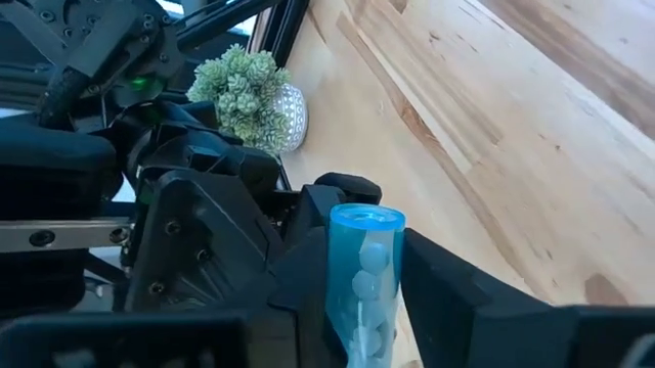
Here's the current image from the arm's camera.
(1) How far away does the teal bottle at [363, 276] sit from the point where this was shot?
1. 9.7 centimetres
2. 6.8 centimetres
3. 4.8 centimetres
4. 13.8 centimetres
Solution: 1
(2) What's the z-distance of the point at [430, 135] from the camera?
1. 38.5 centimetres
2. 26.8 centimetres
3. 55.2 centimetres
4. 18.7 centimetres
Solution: 2
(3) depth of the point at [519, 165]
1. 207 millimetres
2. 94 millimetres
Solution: 1
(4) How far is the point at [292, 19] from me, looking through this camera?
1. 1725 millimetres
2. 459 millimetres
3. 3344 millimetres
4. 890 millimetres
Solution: 2
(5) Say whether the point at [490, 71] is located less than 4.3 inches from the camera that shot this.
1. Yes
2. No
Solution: 2
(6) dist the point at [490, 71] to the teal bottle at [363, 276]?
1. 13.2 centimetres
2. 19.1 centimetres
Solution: 2
